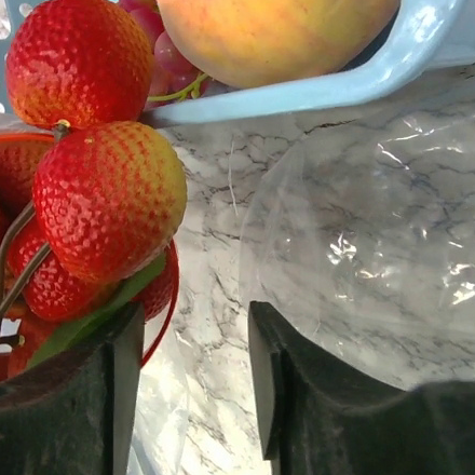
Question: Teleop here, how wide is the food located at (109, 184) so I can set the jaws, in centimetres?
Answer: 4 cm

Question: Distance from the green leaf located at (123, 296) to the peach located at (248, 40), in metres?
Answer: 0.08 m

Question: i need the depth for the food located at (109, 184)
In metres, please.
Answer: 0.10 m

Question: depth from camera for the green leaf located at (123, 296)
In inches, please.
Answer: 5 in

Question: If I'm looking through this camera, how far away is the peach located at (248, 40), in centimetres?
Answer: 11 cm

